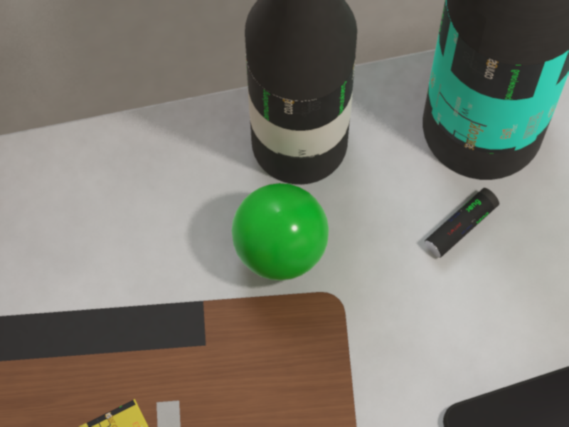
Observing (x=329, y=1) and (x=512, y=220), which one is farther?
(x=512, y=220)

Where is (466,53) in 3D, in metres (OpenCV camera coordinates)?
(0.095, -0.084, 0.759)

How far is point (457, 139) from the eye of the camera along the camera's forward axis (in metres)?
0.847

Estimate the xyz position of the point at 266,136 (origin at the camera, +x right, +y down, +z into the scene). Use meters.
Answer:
(-0.011, -0.044, 0.838)

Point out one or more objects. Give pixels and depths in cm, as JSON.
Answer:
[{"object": "ball", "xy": [280, 231], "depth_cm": 81.4}]

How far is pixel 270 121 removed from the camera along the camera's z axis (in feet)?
2.668

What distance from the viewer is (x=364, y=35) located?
132.8cm

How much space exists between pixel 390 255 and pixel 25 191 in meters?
0.226

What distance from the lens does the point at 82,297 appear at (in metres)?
0.858

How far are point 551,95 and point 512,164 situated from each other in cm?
8.3

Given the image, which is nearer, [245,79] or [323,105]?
[323,105]

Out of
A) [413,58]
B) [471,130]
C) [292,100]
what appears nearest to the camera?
[292,100]

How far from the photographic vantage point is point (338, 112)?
0.812 meters

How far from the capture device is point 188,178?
88.6cm

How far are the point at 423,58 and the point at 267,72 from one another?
7.34 inches

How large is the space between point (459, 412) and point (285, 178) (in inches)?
6.94

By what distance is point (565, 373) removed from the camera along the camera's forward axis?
0.831m

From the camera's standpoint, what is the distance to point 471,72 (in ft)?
2.529
